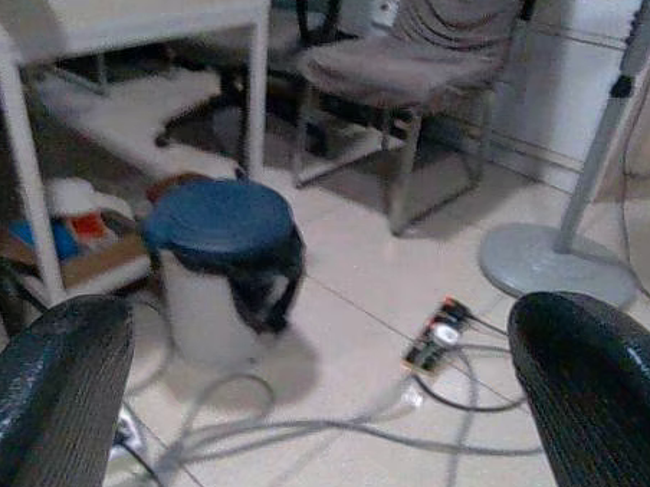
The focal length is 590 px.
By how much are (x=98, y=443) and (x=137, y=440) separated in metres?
0.956

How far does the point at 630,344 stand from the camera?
0.270 feet

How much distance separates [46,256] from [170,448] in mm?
396

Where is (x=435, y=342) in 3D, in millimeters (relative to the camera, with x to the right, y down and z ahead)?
(217, 200, 1204)

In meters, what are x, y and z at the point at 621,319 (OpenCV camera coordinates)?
(0.044, 0.011, 0.091)

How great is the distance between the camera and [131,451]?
0.920 metres

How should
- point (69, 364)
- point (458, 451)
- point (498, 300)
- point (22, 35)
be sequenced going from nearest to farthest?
point (69, 364) < point (22, 35) < point (458, 451) < point (498, 300)

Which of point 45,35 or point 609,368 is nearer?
point 609,368

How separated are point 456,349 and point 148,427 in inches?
24.49

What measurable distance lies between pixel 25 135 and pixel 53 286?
291 mm

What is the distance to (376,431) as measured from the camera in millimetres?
1028

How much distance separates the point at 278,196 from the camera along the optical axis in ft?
3.494

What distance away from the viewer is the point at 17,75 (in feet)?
2.788

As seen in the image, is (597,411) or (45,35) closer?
(597,411)

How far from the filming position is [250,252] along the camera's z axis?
0.940 meters

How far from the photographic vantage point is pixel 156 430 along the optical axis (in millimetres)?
981

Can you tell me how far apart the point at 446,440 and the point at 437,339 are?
0.231 metres

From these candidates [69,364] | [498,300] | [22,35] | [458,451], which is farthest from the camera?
[498,300]

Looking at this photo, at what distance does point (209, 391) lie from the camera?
1.062 meters

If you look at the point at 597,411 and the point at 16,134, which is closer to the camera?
the point at 597,411

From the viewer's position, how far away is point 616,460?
0.076 m

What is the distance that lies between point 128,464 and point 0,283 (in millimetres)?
387

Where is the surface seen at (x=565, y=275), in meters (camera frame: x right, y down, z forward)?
(0.562, 0.076, 1.442)
